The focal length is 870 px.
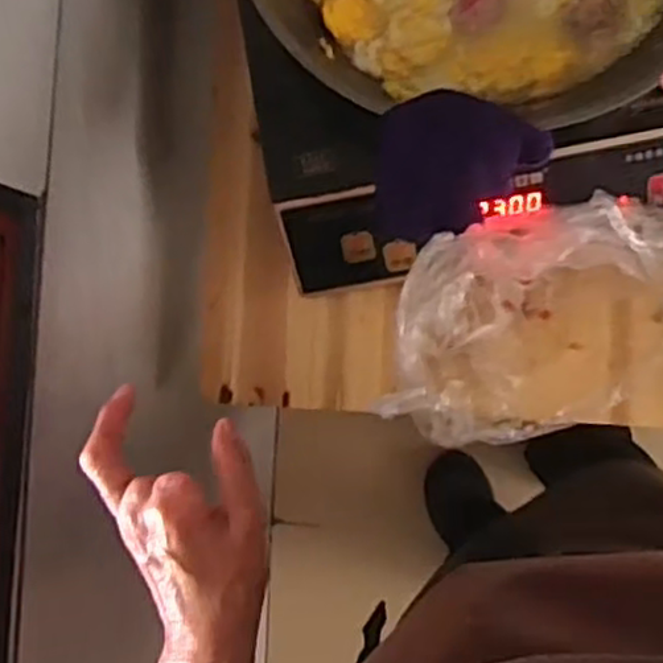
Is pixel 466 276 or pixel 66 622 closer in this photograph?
pixel 466 276

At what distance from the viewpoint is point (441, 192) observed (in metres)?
0.522

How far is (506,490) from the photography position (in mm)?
1210

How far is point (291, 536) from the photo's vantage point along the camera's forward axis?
4.211ft

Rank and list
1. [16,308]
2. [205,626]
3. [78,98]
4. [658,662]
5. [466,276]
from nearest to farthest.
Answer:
[658,662], [205,626], [16,308], [78,98], [466,276]

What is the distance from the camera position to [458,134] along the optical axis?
512mm

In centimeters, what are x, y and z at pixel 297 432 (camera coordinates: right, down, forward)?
(-4.9, 14.6, 126.3)

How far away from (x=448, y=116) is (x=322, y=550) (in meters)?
0.890

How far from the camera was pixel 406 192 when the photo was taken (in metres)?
0.522

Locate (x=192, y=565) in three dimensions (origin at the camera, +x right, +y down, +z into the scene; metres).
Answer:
(-0.063, 0.106, 0.400)

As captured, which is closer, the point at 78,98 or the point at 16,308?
the point at 16,308

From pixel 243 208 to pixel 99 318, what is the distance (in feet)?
0.552

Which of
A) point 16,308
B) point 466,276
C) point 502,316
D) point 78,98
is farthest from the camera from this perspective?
point 502,316

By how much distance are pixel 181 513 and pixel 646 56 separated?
0.408 meters

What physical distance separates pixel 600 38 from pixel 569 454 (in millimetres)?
683

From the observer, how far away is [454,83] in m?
0.575

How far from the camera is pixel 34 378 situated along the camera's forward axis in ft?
1.724

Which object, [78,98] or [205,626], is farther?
[78,98]

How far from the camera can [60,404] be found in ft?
1.851

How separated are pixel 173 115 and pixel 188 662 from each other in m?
0.479

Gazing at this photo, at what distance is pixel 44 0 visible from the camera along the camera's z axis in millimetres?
506

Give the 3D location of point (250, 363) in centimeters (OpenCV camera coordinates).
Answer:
(-6.7, 2.7, 72.2)

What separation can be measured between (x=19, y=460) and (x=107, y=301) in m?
0.147
